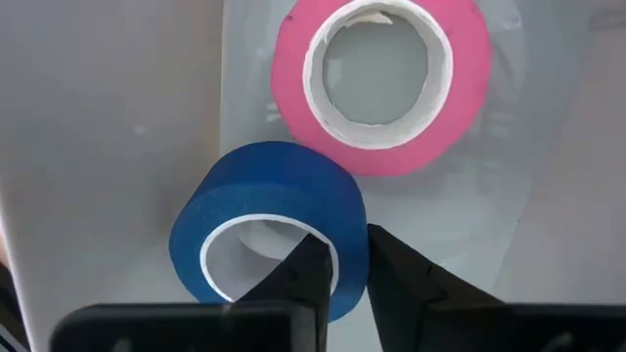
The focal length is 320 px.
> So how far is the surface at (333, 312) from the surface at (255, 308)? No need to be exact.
0.07 meters
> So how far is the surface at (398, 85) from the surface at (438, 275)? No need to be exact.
0.06 meters
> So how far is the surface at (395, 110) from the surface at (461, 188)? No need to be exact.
0.04 meters
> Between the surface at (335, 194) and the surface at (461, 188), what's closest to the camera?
The surface at (335, 194)
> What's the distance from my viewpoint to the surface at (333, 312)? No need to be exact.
0.10 meters
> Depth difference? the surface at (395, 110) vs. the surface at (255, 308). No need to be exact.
0.07 meters
